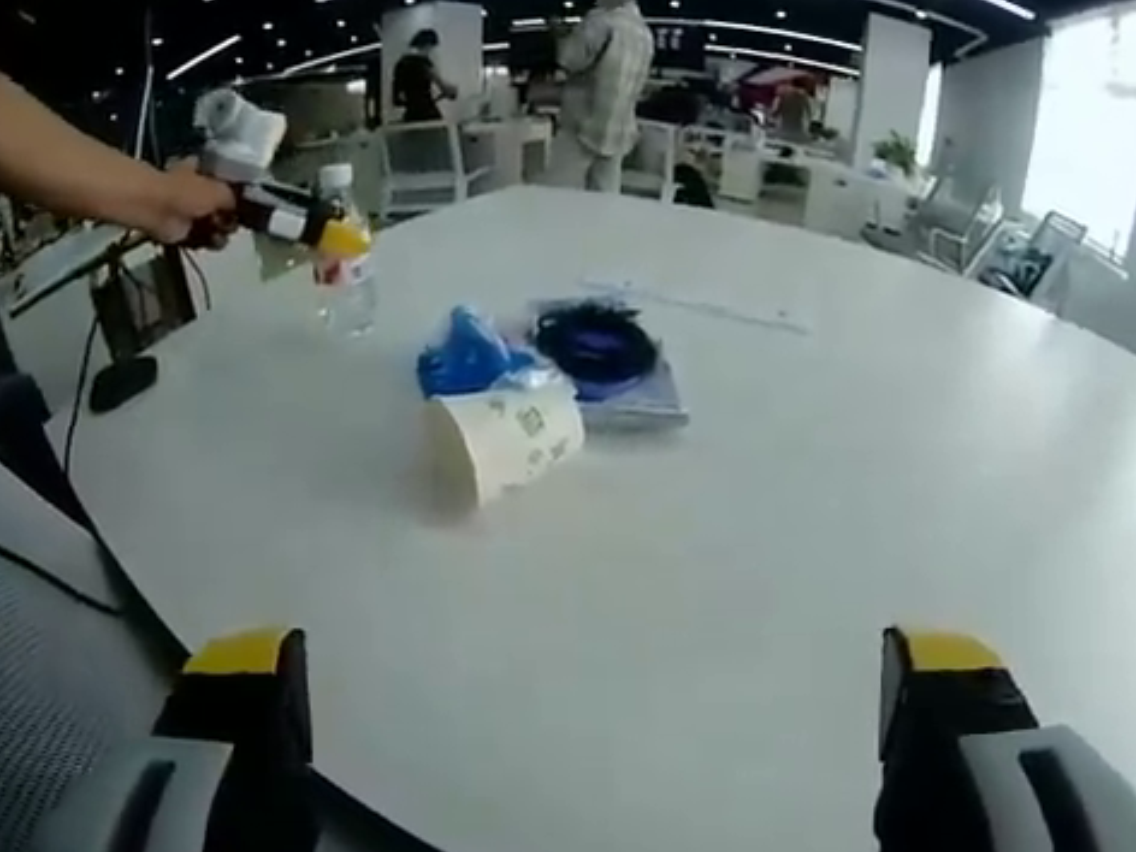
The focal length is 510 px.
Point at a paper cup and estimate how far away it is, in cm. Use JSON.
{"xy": [494, 439], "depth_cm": 28.8}
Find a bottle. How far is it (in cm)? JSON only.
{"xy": [345, 270], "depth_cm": 42.6}
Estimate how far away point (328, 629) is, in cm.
22.6
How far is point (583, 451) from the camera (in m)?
0.360
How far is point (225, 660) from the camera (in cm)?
7.6
